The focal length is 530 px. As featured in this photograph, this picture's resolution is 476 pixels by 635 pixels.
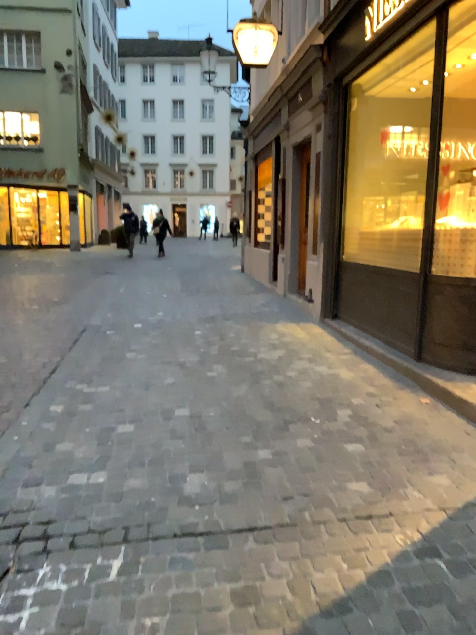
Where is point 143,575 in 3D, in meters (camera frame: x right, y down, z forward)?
(-0.33, 0.94, 1.88)

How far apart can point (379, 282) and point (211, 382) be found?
1.93 meters

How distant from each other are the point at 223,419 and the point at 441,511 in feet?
4.84

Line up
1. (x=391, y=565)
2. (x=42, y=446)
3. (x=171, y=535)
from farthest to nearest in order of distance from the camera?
(x=42, y=446)
(x=171, y=535)
(x=391, y=565)

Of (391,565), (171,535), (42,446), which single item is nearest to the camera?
(391,565)

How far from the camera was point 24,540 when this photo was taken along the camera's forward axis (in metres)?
2.12

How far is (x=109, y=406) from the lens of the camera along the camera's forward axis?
362 centimetres

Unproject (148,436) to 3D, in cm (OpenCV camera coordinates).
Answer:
(-52, 74, 312)

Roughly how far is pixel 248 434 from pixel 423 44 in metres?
3.54

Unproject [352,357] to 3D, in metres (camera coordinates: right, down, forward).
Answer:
(1.06, 0.43, 4.89)

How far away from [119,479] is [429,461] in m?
1.57

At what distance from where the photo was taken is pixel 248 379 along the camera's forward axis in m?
4.21

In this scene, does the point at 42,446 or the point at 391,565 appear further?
the point at 42,446

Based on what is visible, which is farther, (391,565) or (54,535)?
(54,535)

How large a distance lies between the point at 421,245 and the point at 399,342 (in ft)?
2.77

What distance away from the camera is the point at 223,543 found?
2068mm

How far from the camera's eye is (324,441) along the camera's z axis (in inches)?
119

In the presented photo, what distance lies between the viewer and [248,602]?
1.73 meters

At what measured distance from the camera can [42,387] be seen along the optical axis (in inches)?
161

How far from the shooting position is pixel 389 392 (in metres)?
3.87

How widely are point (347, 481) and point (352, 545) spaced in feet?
1.69

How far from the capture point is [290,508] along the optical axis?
7.60ft
